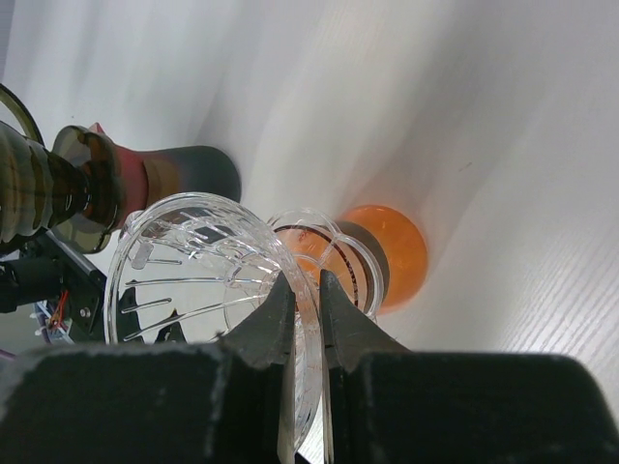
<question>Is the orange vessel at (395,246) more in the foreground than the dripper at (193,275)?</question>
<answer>No</answer>
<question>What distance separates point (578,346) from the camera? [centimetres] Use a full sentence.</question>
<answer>The distance from the camera to point (578,346) comes out to 25.2 cm.</answer>
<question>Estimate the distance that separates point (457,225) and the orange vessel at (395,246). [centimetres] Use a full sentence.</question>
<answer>The direct distance between point (457,225) and the orange vessel at (395,246) works out to 5.5 cm.</answer>
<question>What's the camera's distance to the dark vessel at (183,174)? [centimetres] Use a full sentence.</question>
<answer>The camera sees the dark vessel at (183,174) at a depth of 33.1 cm.</answer>
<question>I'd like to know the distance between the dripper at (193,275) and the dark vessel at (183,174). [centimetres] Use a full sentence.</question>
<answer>The direct distance between the dripper at (193,275) and the dark vessel at (183,174) works out to 16.0 cm.</answer>
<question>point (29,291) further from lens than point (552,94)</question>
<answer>Yes</answer>
